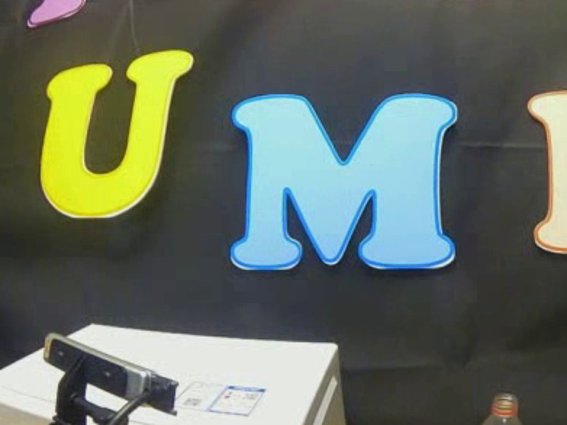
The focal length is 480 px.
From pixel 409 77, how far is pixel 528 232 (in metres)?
0.33

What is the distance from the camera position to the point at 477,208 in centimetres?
63.7

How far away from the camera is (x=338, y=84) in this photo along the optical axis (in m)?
0.70

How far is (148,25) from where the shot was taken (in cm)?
76.9

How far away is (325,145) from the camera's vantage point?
698mm

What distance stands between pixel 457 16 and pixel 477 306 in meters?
0.53

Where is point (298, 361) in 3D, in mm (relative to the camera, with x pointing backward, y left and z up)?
(-552, -9, -205)

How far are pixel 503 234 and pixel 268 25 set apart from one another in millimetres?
545

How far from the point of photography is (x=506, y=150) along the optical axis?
24.91 inches

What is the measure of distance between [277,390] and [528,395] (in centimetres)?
41.0

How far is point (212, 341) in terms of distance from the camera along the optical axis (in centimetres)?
63.1

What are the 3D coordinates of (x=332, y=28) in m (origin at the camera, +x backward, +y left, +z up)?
(-0.712, -0.054, 0.338)

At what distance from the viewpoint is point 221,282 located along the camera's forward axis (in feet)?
2.36

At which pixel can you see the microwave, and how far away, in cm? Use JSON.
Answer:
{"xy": [245, 405], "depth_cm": 42.4}

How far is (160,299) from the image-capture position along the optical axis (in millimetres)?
738
